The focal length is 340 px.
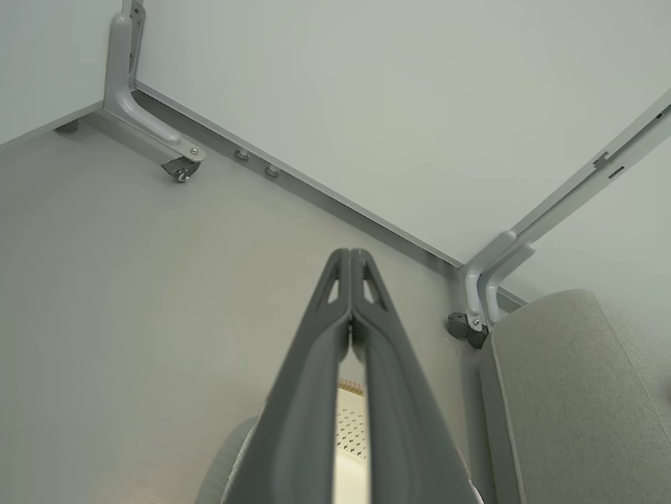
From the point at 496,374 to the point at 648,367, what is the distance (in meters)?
0.25

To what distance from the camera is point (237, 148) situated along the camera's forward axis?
2.969 feet

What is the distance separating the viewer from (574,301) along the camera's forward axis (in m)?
0.63

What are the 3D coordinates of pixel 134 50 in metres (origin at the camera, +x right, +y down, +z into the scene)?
(-0.420, -0.424, 0.696)

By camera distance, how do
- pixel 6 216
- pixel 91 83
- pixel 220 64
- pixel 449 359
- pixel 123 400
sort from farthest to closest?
pixel 449 359
pixel 220 64
pixel 91 83
pixel 6 216
pixel 123 400

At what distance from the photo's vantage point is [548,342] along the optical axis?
0.61 meters

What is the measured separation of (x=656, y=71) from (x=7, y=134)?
110.0 cm

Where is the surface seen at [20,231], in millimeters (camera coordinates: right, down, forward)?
(-490, -32, 523)

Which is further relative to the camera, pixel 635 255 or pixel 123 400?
pixel 635 255

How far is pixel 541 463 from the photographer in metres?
0.51

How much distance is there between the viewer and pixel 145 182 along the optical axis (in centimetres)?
69.7

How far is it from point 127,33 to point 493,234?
2.930 feet

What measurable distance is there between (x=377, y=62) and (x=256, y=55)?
0.24 metres

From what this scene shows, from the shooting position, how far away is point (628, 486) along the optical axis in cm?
40.6

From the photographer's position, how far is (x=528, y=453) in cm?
53.7

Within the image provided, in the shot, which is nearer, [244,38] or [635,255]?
[244,38]

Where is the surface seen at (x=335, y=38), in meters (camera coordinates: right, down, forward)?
(0.002, -0.407, 0.636)

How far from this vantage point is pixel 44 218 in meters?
0.55

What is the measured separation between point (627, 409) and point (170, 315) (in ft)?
2.26

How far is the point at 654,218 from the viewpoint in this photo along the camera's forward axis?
2.527 ft

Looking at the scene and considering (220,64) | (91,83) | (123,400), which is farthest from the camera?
(220,64)

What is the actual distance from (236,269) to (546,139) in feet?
2.27

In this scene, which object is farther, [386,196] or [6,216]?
[386,196]
